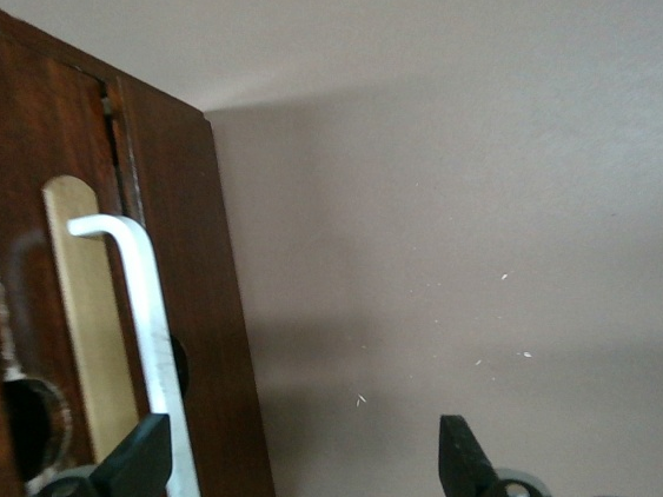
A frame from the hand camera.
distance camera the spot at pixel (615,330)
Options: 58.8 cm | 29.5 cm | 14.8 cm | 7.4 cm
29.5 cm
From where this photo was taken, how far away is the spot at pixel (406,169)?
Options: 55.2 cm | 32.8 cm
32.8 cm
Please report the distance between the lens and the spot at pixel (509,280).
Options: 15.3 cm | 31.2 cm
31.2 cm
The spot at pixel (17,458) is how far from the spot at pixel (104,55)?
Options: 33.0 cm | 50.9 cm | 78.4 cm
33.0 cm
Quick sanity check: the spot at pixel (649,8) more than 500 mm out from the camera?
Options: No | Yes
No
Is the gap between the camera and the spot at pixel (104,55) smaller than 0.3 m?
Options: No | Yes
No
